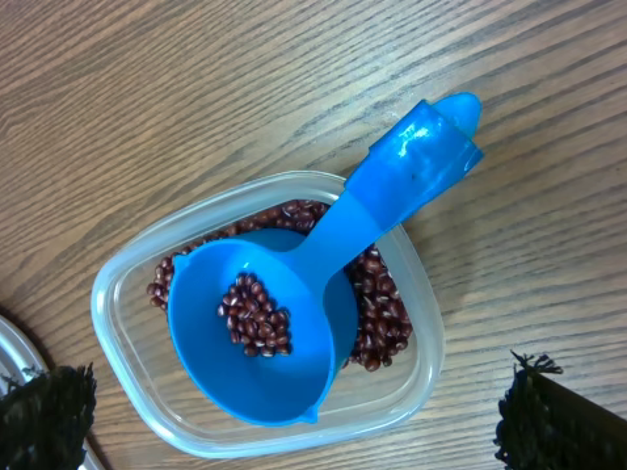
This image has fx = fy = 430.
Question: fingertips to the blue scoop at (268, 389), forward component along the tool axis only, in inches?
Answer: 3.5 in

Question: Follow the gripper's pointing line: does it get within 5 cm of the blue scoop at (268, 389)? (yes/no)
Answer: no

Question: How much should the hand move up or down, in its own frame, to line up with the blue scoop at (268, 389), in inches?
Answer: 3.4 in down

